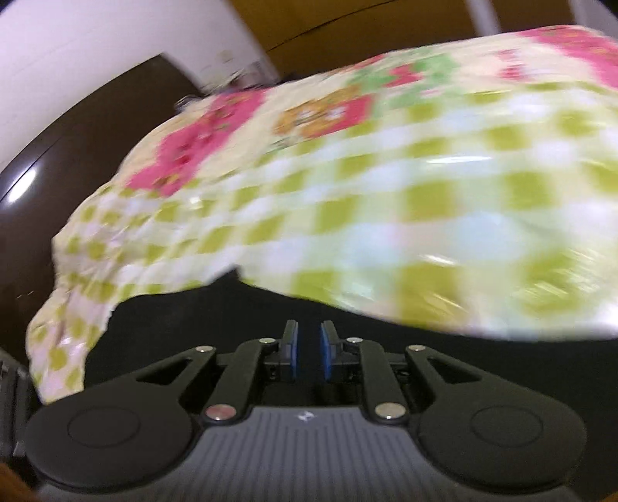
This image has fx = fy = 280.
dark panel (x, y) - (77, 147)
